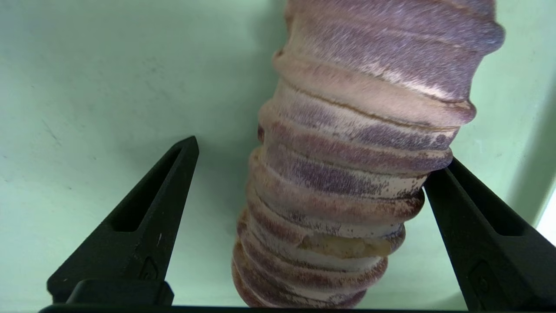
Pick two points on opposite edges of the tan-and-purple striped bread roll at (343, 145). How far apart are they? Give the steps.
Actual size ≈ 6.0 cm
Edges: (258, 125), (437, 169)
Size in pixels = √((437 − 258)² + (169 − 125)²) = 184 px
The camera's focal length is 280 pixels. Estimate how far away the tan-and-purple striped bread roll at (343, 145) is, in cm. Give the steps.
Distance from the camera = focal length × actual size ÷ size in pixels = 280 × 6.0 ÷ 184 = 9.1 cm
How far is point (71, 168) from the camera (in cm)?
13.2
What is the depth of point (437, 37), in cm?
7.2
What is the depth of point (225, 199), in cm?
13.9
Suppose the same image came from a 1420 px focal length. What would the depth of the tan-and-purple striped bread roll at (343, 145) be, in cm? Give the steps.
Distance from the camera = focal length × actual size ÷ size in pixels = 1420 × 6.0 ÷ 184 = 46.3 cm
